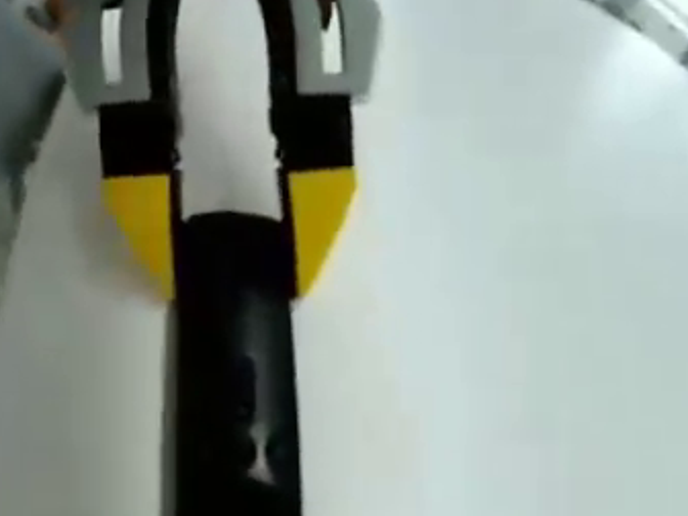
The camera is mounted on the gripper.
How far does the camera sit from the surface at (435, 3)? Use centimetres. Roughly 36.7 cm.
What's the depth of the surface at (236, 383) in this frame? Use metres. Roughly 0.127 m.
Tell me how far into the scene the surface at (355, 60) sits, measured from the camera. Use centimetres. Roughly 12.2 cm.
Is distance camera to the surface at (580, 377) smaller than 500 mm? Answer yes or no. Yes.
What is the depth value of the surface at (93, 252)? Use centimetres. Roughly 15.0 cm.
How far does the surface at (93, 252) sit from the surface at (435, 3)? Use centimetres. Roughly 38.4 cm.
